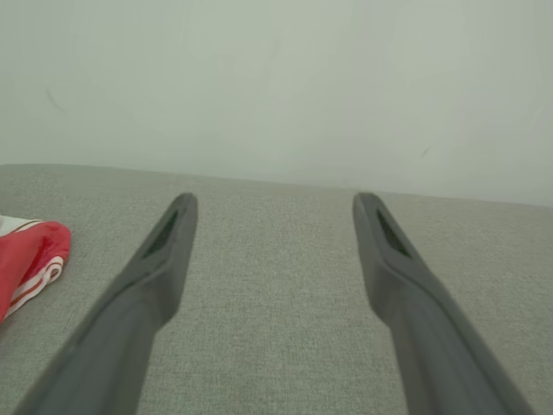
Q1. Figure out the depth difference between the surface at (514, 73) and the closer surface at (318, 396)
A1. Approx. 12.6 in

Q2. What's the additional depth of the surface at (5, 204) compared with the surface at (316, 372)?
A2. Approx. 4.5 in

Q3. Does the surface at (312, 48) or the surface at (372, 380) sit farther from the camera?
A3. The surface at (312, 48)

